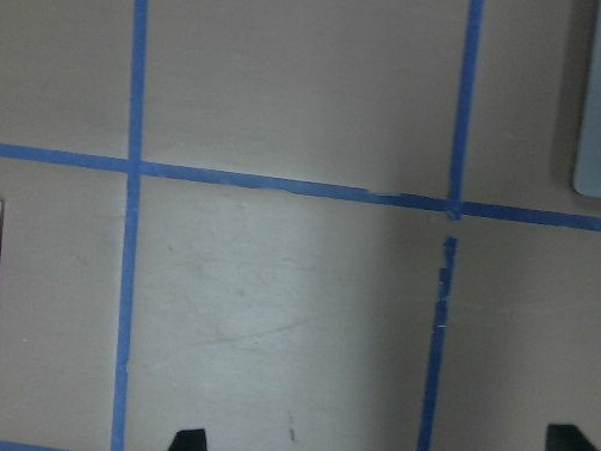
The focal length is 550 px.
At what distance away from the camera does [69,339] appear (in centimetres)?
42.2

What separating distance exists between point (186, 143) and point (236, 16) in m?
0.094

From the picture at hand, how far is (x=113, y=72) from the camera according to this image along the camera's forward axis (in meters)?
0.395

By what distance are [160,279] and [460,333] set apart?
0.222m

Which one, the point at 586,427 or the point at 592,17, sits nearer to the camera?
the point at 592,17

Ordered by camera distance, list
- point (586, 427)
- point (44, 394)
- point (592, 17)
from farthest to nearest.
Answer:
point (44, 394), point (586, 427), point (592, 17)

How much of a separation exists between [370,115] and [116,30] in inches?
7.27

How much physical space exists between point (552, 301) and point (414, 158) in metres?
0.142

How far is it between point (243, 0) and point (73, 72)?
130 millimetres

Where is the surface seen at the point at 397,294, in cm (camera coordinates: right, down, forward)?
(7.0, 4.9, 39.3)

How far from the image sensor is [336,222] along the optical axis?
0.391 m

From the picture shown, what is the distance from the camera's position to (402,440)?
406 millimetres

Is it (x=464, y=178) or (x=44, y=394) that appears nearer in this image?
(x=464, y=178)

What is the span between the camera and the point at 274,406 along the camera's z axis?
412 mm

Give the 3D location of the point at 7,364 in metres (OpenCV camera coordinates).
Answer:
(-0.223, 0.106, 0.430)

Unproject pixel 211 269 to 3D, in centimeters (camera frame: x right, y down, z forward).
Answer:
(-6.4, 3.2, 40.4)

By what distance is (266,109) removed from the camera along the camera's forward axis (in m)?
0.387

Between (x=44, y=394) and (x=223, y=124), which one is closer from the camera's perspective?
(x=223, y=124)

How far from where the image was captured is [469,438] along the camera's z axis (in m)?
0.400

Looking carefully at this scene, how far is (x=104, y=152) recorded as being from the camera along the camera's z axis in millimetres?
402

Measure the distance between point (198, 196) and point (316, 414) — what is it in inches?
7.21

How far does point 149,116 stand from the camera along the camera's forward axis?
0.396 metres

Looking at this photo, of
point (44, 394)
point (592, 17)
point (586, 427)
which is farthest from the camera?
point (44, 394)
